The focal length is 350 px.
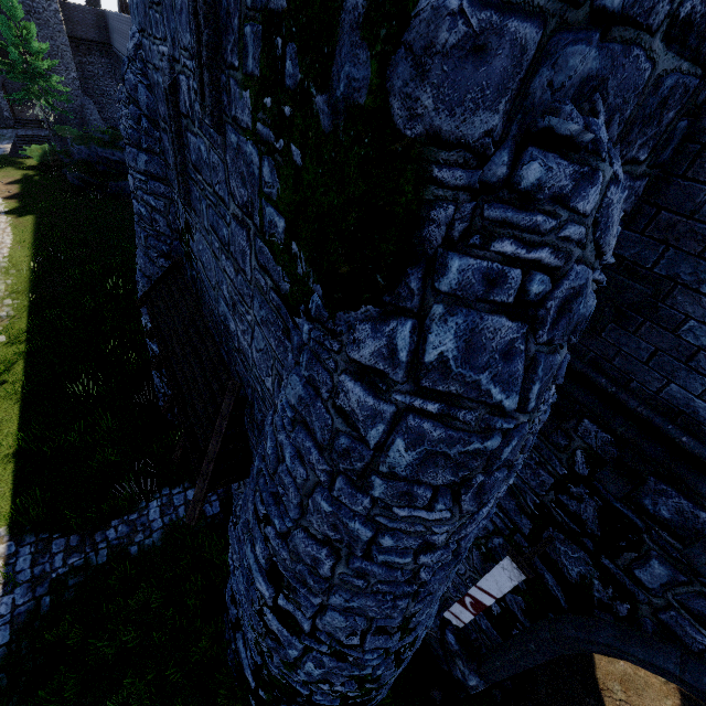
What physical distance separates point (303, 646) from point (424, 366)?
461 centimetres

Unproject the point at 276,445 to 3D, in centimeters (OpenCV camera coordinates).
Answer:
(-89, 107, 412)

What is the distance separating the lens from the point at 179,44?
4645 mm

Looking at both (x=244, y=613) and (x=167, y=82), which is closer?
(x=167, y=82)

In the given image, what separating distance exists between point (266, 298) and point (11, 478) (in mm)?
11037

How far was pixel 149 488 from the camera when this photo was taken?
9680 millimetres

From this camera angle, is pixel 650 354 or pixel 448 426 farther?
pixel 650 354

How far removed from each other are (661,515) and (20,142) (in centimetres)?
5274

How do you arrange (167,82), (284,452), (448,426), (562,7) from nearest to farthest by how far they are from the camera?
(562,7) → (448,426) → (284,452) → (167,82)

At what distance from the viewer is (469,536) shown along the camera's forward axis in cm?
373

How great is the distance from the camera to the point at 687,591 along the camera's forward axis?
3.97 metres

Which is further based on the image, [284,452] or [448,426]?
[284,452]

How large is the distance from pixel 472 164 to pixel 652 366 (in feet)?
9.54

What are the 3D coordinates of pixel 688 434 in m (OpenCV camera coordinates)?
(3.10, 0.75, 3.25)

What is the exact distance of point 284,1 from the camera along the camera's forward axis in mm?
2285

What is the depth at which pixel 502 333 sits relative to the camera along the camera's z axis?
7.00 ft

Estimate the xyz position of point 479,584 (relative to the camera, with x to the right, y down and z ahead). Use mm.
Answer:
(1981, 3624, 5535)

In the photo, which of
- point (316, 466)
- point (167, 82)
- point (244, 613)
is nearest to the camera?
point (316, 466)

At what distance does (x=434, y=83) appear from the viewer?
1618 millimetres

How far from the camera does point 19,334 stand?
13445 mm

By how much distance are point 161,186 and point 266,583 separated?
8.25 m

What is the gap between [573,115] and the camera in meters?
1.95

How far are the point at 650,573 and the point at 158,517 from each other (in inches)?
424
